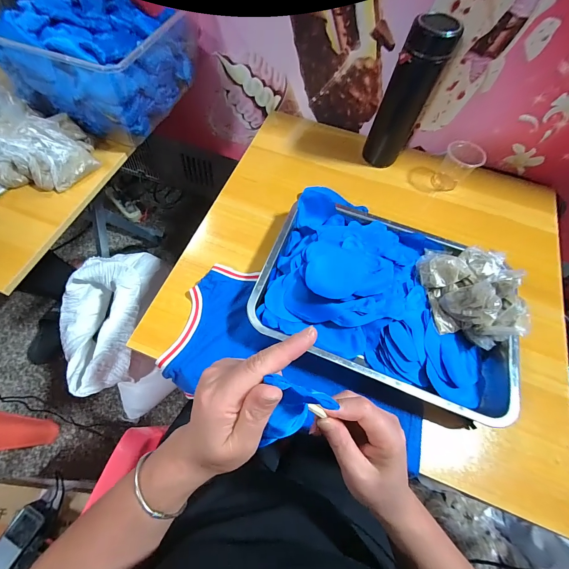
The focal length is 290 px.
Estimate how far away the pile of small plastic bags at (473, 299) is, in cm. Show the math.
Opposite edges: (417, 275), (523, 275)
Physical size ~ 14.5 cm
Size in the image = 523 - 417 = 106 px
Depth = focal length * physical size / size in the image = 290 * 14.5 / 106 = 39.7 cm
